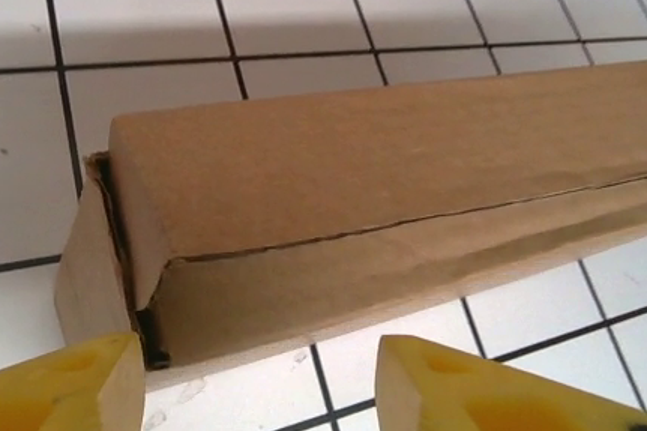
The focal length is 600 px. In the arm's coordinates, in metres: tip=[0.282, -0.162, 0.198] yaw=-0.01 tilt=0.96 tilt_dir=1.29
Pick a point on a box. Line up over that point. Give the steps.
Box: at (406, 173)
Where the gripper would land: (100, 408)
Offset right in the image ≈ 0.046 m
Offset up in the image ≈ 0.046 m
Image right, in the arm's axes = (cos(yaw), sin(yaw)) = (cos(-0.01), sin(-0.01)) = (1.000, -0.010)
Image up, in the arm's axes = (-sin(yaw), cos(yaw)) = (0.010, 1.000)
Move = offset right × image right + offset up × image up = 0.046 × (1.000, -0.010) + 0.046 × (0.010, 1.000) = (0.046, 0.046) m
New position = tip + move = (0.282, -0.162) + (0.046, 0.046) = (0.328, -0.116) m
Length of the move = √(0.046² + 0.046²) = 0.065 m
Lined up before the move (within 0.02 m)? 0.065 ≥ 0.02, so no
